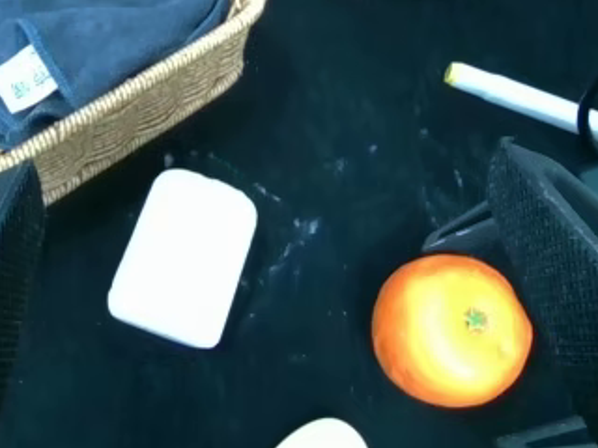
Estimate how far from the lens the soap bar at (184, 258) is. Give it in centimetres. Answer in JSON.
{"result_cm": 30.6}
Tell me the width of the orange at (451, 331) in the real world. Give it in centimetres. Answer in JSON.
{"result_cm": 7.6}
